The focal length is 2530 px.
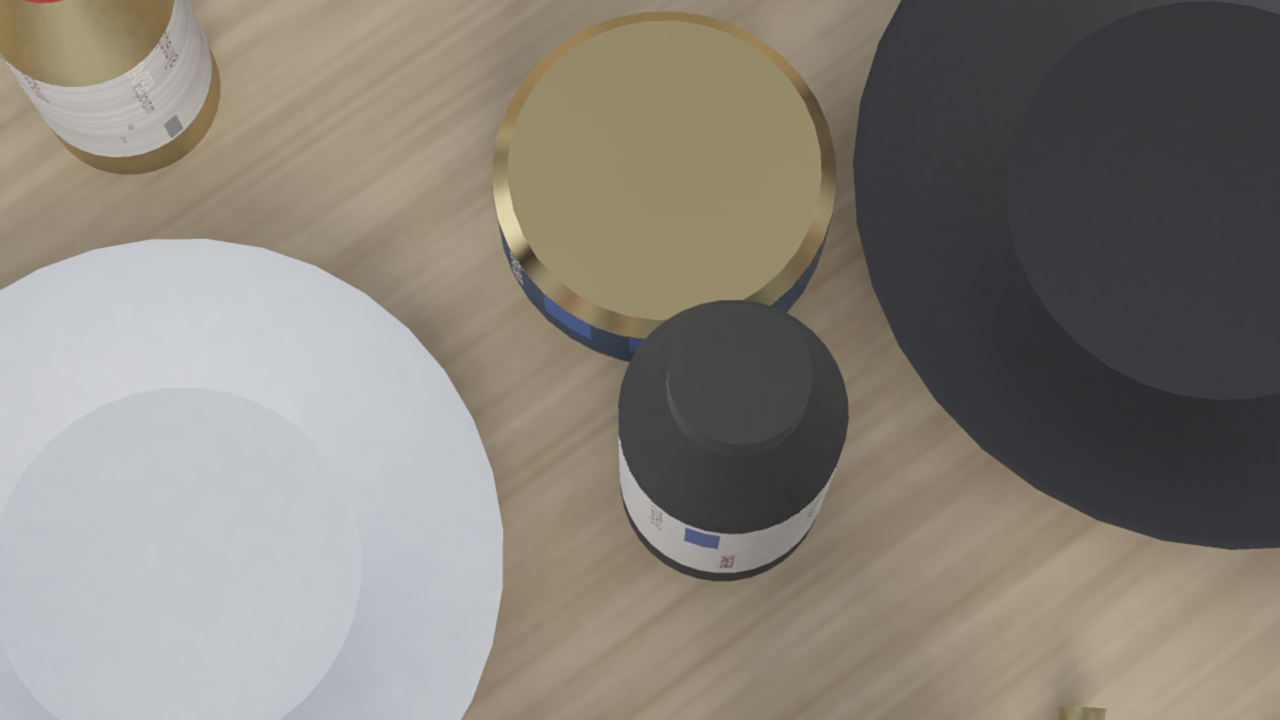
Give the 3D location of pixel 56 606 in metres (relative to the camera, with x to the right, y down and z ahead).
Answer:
(-0.144, 0.061, 0.626)

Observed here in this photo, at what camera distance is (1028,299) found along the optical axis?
25.34 inches

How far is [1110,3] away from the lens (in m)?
0.662

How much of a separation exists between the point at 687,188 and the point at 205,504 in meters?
0.144

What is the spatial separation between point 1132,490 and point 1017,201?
82mm

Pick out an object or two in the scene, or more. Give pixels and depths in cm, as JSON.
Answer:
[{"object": "bottle", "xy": [729, 438], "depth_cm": 51.9}]

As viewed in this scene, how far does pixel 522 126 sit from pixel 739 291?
0.222 ft

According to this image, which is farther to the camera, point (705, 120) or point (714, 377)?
point (705, 120)

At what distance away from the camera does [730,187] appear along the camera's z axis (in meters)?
0.619

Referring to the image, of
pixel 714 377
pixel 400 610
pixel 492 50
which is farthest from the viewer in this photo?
pixel 492 50

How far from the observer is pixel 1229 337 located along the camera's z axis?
0.643 m

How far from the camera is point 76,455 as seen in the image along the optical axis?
25.01 inches

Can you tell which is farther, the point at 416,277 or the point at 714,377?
the point at 416,277

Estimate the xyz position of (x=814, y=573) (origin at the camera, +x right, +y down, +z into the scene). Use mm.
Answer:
(44, 53, 633)

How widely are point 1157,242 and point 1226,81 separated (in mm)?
48

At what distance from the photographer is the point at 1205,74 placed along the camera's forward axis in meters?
0.659

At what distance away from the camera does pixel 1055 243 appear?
649 millimetres

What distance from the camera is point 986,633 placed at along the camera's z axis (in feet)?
2.064
